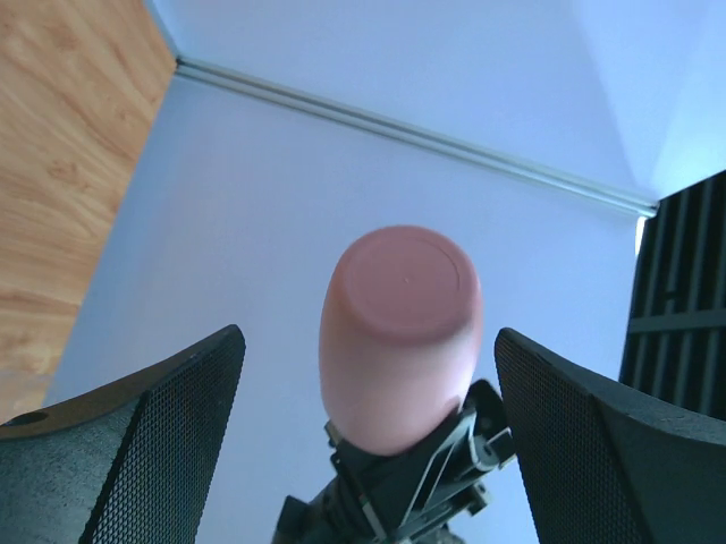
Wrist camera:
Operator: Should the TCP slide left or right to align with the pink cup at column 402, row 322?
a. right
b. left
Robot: a
